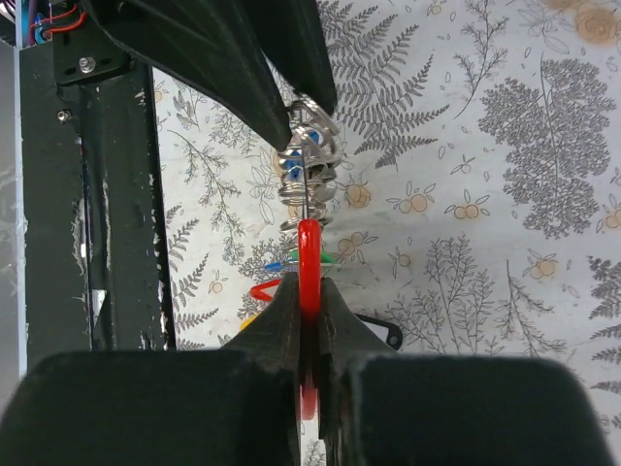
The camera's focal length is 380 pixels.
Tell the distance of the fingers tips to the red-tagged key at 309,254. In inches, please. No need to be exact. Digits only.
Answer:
2
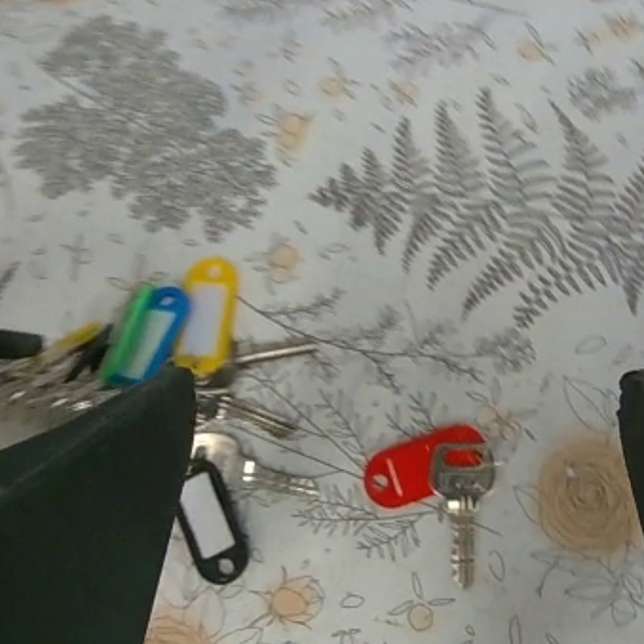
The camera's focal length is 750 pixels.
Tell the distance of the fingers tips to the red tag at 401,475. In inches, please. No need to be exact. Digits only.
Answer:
6
